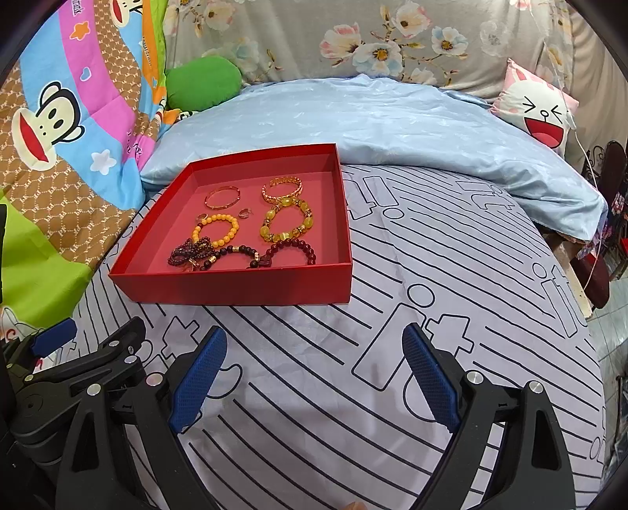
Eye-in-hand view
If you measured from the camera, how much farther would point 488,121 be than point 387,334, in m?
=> 0.380
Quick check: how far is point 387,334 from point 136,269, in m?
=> 0.273
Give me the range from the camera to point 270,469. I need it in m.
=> 0.120
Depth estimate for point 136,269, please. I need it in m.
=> 0.227
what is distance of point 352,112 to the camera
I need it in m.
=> 0.491
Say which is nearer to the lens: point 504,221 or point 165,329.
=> point 165,329
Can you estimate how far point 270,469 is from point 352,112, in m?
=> 0.631
